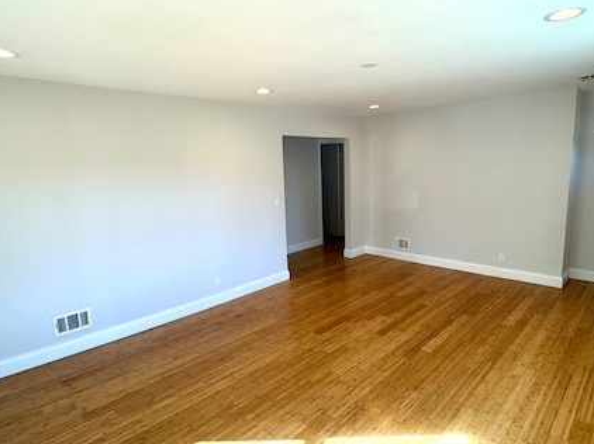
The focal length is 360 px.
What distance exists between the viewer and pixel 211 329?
12.3 feet

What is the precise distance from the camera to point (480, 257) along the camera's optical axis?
5024 millimetres

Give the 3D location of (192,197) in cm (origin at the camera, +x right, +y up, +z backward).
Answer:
(-115, 27, -402)

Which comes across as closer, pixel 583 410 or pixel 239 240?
pixel 583 410

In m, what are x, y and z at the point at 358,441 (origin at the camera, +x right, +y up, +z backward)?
(0.38, -1.34, -2.16)

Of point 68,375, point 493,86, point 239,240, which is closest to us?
point 68,375

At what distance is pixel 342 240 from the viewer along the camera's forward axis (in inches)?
292

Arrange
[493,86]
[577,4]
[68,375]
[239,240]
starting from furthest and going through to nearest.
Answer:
[239,240], [493,86], [68,375], [577,4]

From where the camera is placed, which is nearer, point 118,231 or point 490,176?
point 118,231

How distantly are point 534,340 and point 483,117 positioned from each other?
2.95 m

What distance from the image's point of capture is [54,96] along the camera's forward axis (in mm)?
3076

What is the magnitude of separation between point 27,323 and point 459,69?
165 inches

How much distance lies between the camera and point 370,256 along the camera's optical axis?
245 inches

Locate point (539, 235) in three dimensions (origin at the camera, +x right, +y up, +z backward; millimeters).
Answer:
(3120, -171, -4442)

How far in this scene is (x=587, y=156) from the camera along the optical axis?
4.31m

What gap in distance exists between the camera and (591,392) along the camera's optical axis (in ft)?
8.12

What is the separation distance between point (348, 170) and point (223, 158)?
2497 millimetres

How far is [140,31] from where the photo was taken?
1944 millimetres

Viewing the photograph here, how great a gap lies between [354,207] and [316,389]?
12.7 feet

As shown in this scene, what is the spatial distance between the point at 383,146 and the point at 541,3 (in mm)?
4233

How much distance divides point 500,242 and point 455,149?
56.7 inches

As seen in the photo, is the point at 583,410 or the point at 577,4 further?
the point at 583,410

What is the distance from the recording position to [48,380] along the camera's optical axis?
2.98 m
